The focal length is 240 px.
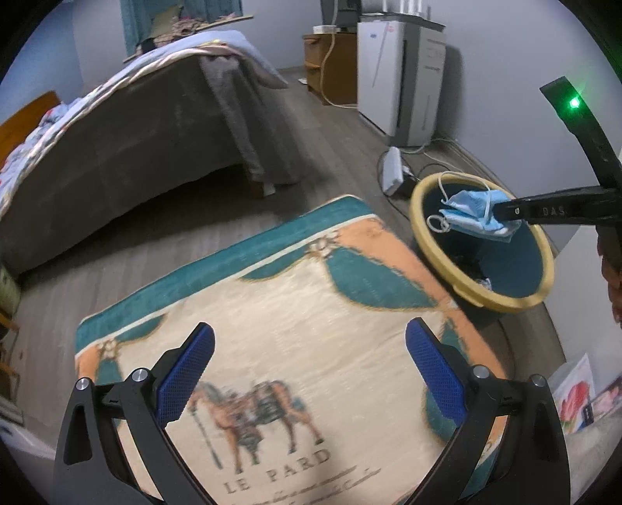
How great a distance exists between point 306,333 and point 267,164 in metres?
0.539

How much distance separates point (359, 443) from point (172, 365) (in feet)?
0.610

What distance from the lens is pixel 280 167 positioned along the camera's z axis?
2.232 ft

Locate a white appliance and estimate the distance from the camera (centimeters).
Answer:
(400, 78), 66.3 centimeters

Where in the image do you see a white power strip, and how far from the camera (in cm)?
(391, 169), 70.9 cm

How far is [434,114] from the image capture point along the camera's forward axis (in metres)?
0.799

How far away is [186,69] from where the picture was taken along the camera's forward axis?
1.267 feet

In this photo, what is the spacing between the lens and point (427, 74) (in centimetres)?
64.3

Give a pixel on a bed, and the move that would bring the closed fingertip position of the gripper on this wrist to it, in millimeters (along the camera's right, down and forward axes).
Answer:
[128, 128], offset (-489, -378, 300)

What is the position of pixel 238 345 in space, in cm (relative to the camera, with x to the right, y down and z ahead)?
(-7.6, 9.4, 23.1)

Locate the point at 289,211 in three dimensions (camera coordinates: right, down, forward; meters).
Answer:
(-0.063, -0.130, 0.687)

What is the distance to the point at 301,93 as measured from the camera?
1.514 meters

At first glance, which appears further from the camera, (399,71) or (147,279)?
(399,71)

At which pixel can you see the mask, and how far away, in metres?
(472, 212), 0.195 metres

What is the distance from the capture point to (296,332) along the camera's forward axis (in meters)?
0.238

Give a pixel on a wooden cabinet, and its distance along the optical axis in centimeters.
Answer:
[331, 66], 107.7 centimeters

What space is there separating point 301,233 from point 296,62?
3045mm

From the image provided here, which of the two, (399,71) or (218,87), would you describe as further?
(399,71)

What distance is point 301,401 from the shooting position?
195 millimetres

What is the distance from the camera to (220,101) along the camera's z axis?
17.10 inches

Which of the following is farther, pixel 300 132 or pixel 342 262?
pixel 300 132

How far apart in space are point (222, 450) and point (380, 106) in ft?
3.788

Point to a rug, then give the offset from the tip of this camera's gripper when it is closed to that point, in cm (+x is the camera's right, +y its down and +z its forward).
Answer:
[296, 295], offset (-1.7, 0.9, 13.1)
